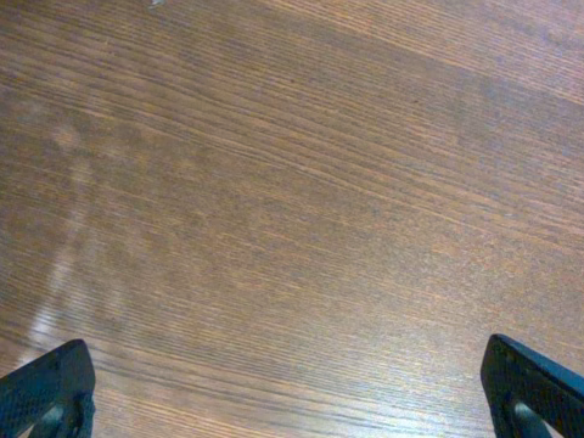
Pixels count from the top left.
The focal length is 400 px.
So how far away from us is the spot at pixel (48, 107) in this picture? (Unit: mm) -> Approximately 258 mm.
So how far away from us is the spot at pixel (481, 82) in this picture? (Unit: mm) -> Approximately 275 mm.
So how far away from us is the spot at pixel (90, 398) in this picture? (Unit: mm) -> Approximately 95 mm.
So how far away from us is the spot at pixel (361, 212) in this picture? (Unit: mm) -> Approximately 271 mm.
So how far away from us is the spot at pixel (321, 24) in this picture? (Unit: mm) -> Approximately 268 mm.
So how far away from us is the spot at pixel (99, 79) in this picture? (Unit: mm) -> Approximately 260 mm.
